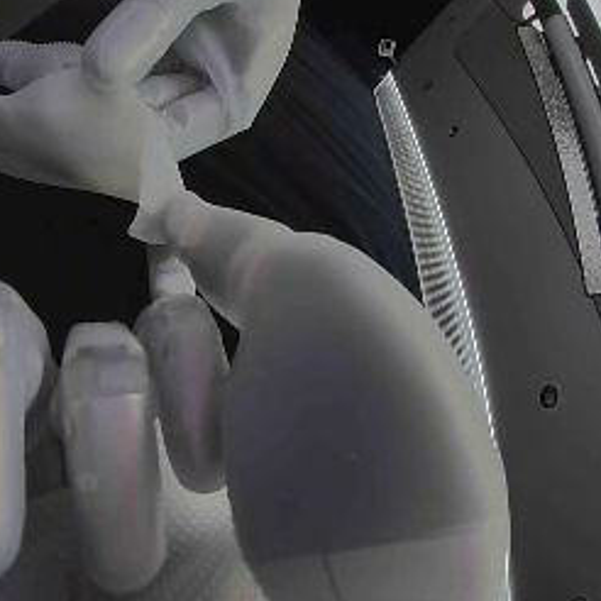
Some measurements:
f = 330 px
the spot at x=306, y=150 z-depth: 1.43 m
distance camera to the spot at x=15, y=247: 0.48 m
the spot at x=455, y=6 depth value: 2.12 m
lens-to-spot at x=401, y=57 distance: 2.55 m
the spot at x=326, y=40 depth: 2.46 m
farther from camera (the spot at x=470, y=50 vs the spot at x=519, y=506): The spot at x=470, y=50
